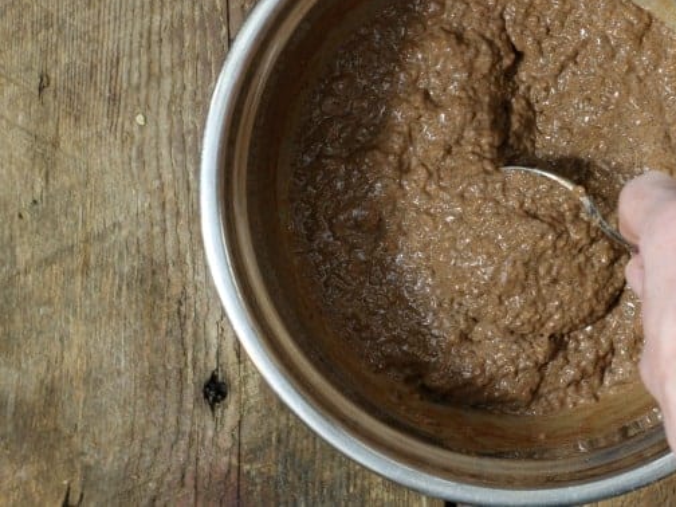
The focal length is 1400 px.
(1) Give me the depth of the metal spoon.
(A) 0.49m
(B) 0.77m
Solution: A
